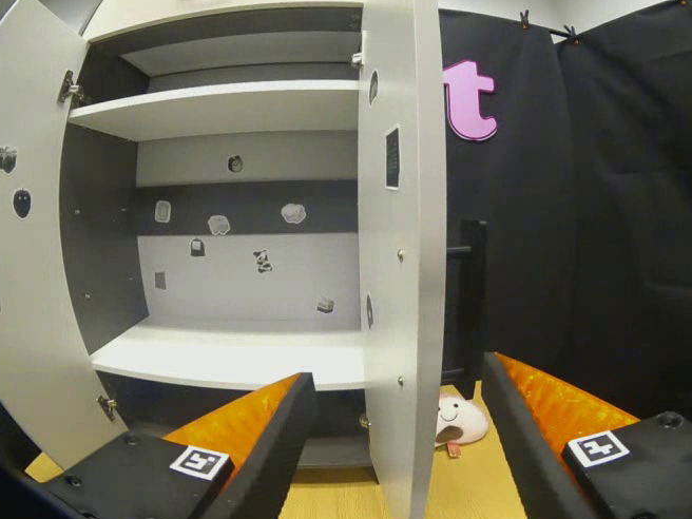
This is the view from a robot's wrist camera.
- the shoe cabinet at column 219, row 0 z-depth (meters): 0.318
